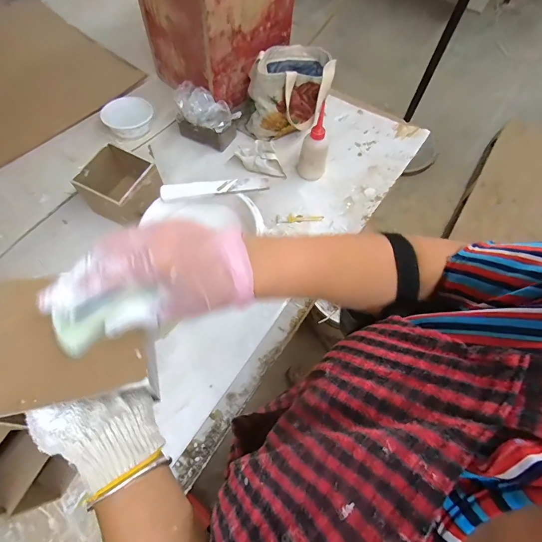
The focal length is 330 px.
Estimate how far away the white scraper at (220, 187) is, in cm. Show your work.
Endpoints: (160, 193), (268, 181)
True size ≈ 20.5 cm
Size in pixels = sqrt((268 - 160)^2 + (193 - 181)^2) = 109 px
Distance from the camera = focal length * true size / size in pixels = 330 * 20.5 / 109 = 62.1 cm
